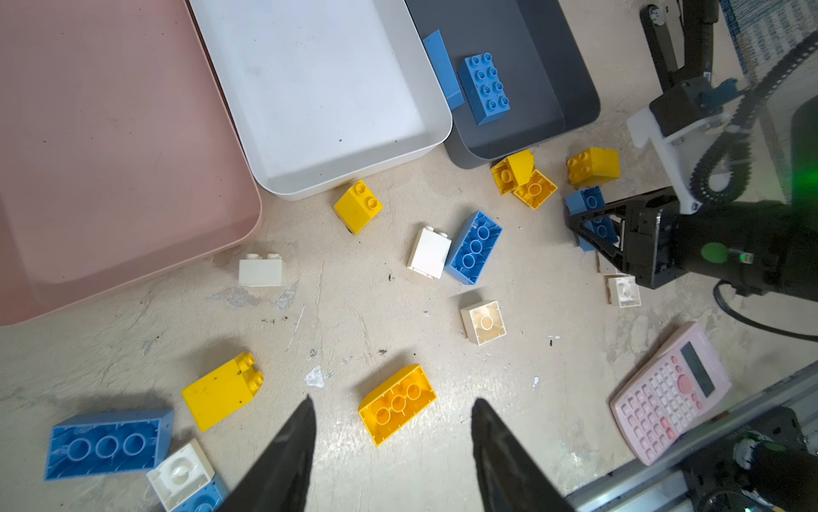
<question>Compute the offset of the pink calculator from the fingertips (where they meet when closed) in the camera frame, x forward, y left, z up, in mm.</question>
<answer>(231, -328, -96)</answer>
